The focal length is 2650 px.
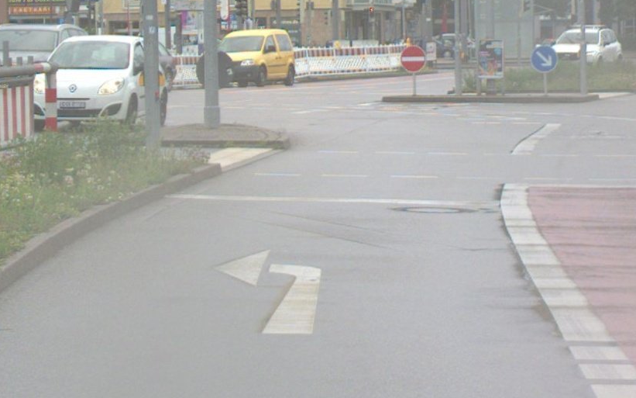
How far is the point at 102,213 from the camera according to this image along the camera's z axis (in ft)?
64.7

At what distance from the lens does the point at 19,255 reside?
1591cm

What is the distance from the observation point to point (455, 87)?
5937cm

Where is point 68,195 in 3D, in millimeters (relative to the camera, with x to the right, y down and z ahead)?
(-1849, -21, 19648)

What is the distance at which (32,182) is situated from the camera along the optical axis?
64.2 ft

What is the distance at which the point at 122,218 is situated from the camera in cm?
2013

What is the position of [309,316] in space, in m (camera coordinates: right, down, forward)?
(-0.05, 0.62, 14.23)

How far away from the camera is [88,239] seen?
18210 mm

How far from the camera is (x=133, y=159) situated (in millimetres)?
24842

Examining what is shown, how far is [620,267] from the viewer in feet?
57.6

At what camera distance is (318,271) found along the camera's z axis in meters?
17.2

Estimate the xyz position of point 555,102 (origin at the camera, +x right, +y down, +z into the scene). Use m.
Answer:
(5.24, -2.11, 58.87)
